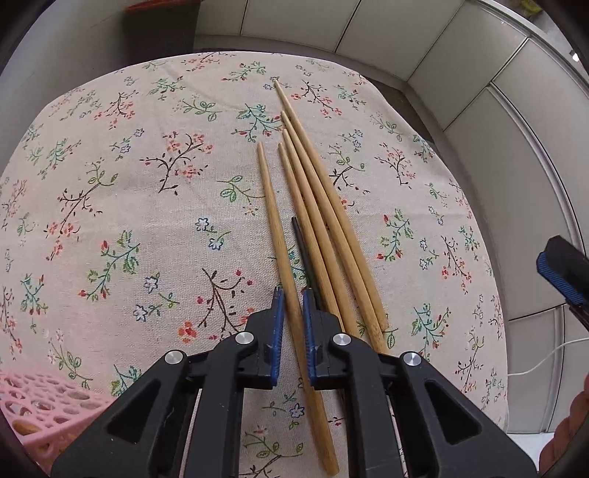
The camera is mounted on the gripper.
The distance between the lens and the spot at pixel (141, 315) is 0.100 m.
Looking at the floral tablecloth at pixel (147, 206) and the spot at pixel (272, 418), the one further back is the floral tablecloth at pixel (147, 206).
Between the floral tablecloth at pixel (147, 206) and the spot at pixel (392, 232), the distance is 0.179 m.
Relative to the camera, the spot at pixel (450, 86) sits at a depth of 0.592 m.
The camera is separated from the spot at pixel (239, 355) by 0.071 m.
